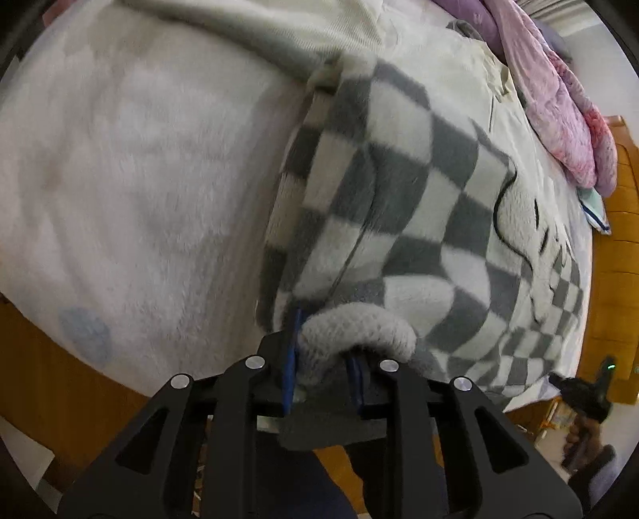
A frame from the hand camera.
Locate the white fleece bedsheet with one point. Answer: (139,179)
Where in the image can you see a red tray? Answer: not visible
Is the point at (227,227) less than 0.1 m from the camera? (yes/no) Answer: no
Using depth, how far is the point at (316,70) from the point at (221,230)? (in meters) Digits only. Answer: 0.16
